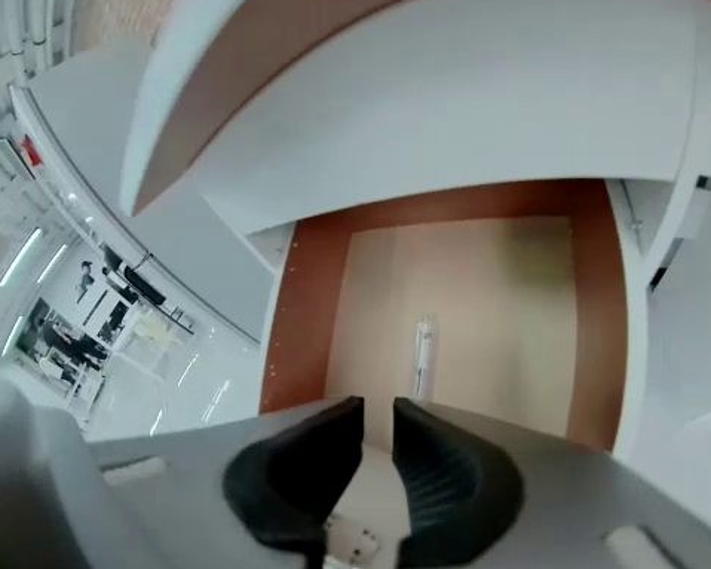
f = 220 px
- Check whether the distance from the camera to the spot at pixel 419,263 exceeds 130 millimeters. (Y/N)
- Y
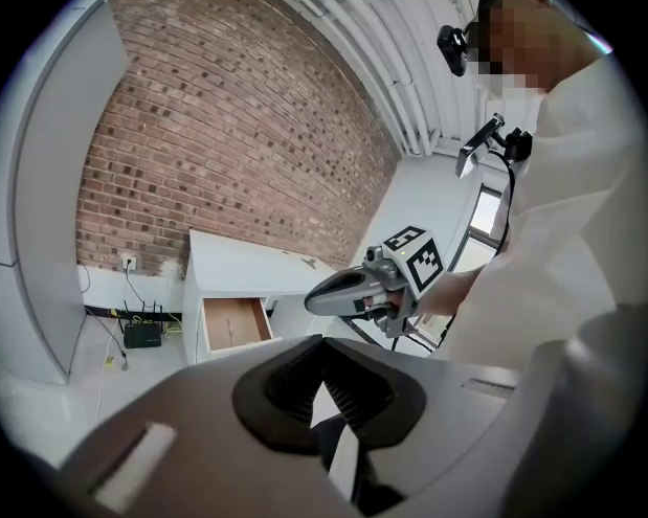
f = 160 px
- Check whether the distance from the camera to the spot at pixel 420,239 exceeds 92 millimeters. (Y/N)
- Y
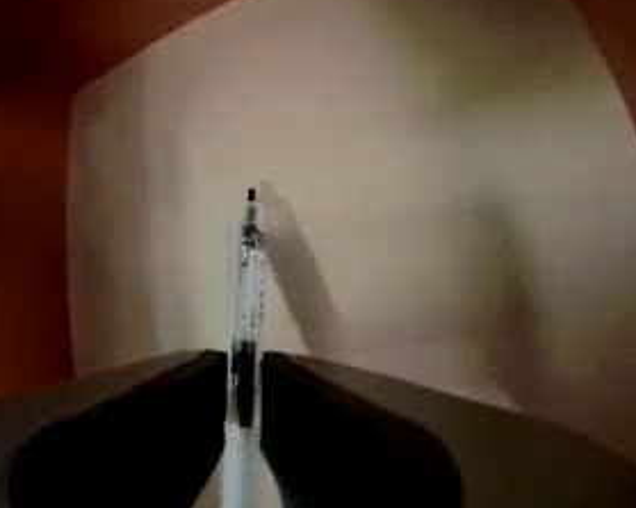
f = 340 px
- Check whether the distance from the camera to the spot at pixel 167,304 exceeds 200 millimeters. (Y/N)
- N
